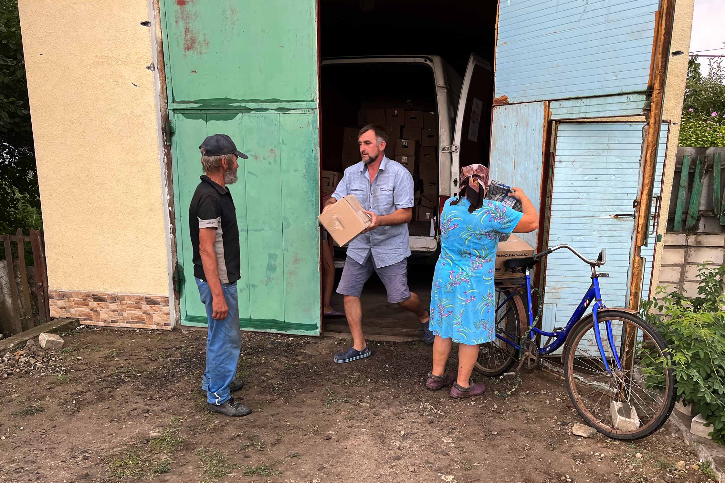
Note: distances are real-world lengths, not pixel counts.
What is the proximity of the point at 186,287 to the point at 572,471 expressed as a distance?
11.5 feet

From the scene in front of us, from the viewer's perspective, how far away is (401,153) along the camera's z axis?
678 centimetres

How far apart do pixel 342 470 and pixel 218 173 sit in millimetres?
1851

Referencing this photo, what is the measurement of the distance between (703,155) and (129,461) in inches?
189

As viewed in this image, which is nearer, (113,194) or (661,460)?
(661,460)

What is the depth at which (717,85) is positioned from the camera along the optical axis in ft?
23.5

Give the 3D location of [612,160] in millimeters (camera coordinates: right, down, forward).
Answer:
(1752, -568, 3320)

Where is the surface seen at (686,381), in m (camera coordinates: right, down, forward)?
(1.68, 0.73, 2.48)

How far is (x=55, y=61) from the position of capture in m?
4.28

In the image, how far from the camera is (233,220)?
2.96 meters

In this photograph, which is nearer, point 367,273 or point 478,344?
point 478,344

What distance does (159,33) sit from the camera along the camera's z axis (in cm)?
418

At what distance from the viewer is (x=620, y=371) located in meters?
2.78

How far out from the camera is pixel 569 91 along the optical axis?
3.36m

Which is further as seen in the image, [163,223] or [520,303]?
[163,223]

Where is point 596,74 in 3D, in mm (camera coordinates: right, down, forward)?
(1606, -1146, 3240)

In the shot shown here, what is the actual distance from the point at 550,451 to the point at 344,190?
7.50ft

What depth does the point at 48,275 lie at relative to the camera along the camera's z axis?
4649mm

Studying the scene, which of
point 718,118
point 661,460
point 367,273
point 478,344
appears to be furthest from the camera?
point 718,118

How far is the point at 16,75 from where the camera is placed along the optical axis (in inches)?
202

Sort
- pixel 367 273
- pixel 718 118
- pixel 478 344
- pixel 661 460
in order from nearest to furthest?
pixel 661 460 < pixel 478 344 < pixel 367 273 < pixel 718 118

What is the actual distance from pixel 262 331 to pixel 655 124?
3532 millimetres

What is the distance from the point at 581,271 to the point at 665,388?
1.08 m
